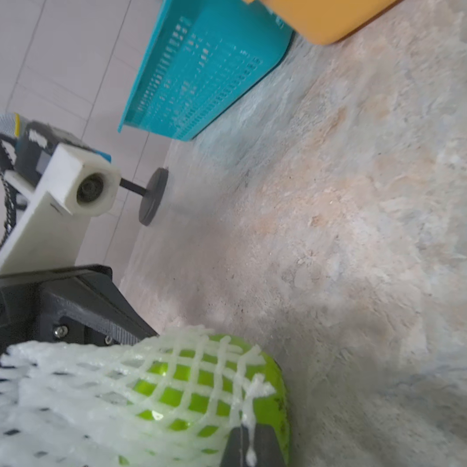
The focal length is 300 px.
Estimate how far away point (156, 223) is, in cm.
54.0
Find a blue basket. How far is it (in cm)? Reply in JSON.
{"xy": [219, 41], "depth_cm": 25.2}
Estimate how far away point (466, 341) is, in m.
0.096
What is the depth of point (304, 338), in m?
0.155
